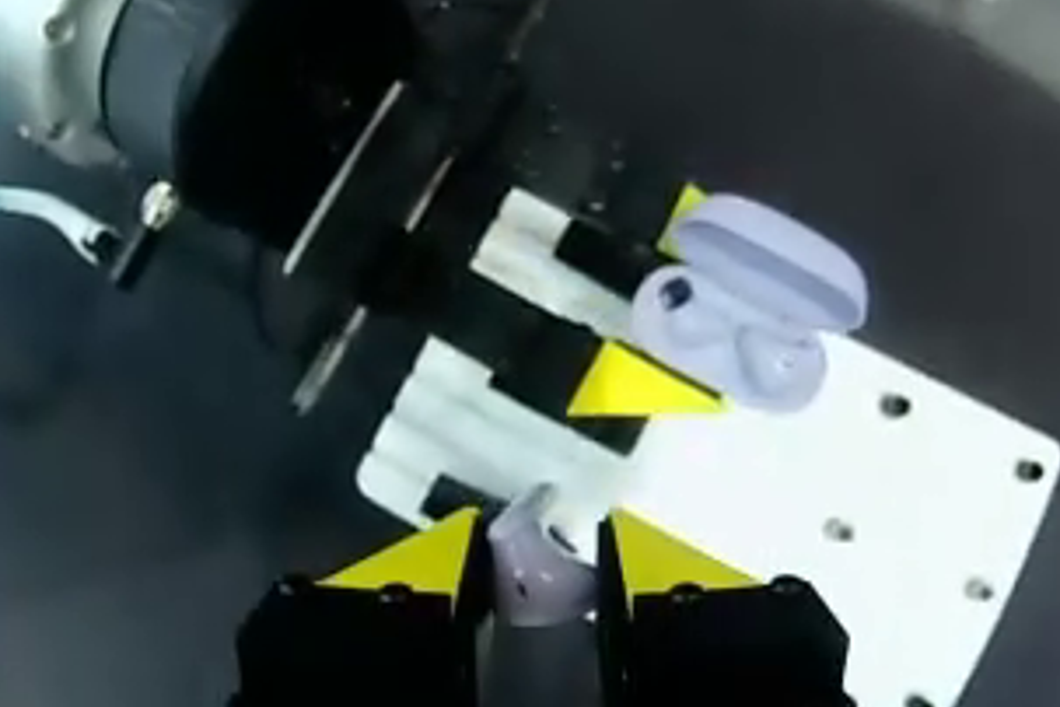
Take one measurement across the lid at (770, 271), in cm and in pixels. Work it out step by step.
Physical size: about 2.2 cm
Opposite edges: (752, 304), (798, 221)
Apparent size = sqrt((798 - 752)^2 + (304 - 221)^2) = 95 px
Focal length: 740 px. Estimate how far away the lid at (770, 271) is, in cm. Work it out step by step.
Depth = focal length * physical size / apparent size = 740 * 2.2 / 95 = 17.1 cm
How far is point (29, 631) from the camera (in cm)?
28.3
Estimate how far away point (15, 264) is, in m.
0.34
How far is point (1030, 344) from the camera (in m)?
0.31
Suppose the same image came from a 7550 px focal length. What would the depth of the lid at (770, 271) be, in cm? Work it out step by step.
Depth = focal length * physical size / apparent size = 7550 * 2.2 / 95 = 174.8 cm
